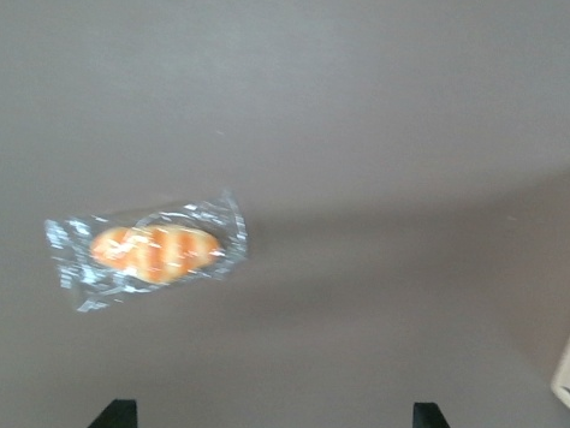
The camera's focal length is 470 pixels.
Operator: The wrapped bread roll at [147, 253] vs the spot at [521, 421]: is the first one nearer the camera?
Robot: yes
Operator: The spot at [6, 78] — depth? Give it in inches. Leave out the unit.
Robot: 19.2
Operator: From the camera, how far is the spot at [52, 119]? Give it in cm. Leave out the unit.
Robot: 49.6
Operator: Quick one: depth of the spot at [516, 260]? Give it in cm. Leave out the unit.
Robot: 54.8
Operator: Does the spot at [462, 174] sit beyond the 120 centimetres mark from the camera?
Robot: no
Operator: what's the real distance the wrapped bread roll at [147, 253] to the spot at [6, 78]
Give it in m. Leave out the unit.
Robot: 0.224
